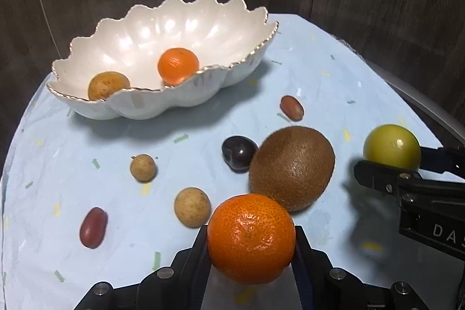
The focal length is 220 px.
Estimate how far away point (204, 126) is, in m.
0.21
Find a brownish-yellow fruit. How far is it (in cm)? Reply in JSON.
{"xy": [108, 85], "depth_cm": 17.5}
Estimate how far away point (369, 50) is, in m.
0.38
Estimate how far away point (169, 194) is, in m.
0.17
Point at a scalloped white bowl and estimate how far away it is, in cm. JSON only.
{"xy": [239, 21], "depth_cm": 26.8}
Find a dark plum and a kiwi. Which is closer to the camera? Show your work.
Dark plum: at (239, 149), depth ≈ 16.8 cm
Kiwi: at (292, 168), depth ≈ 13.2 cm
Compare the depths: 13.2 < 16.8
Answer: kiwi
